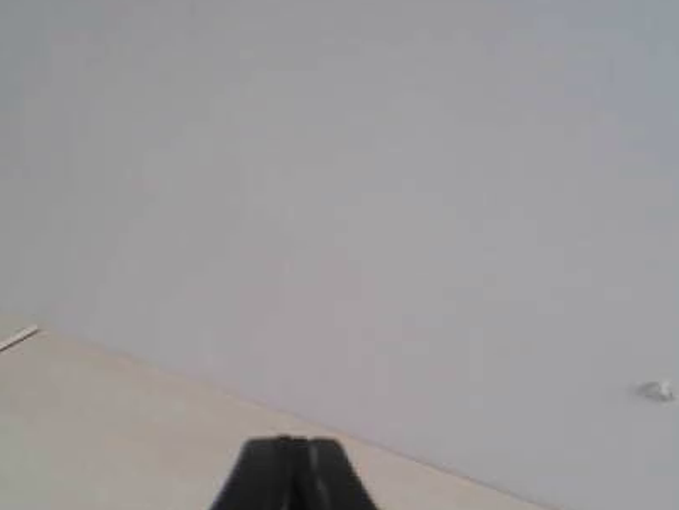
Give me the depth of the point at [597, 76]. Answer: 23.0 inches
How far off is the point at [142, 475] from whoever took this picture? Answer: 22.3 inches
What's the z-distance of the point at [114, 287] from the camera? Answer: 28.1 inches
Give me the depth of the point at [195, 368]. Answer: 28.4 inches
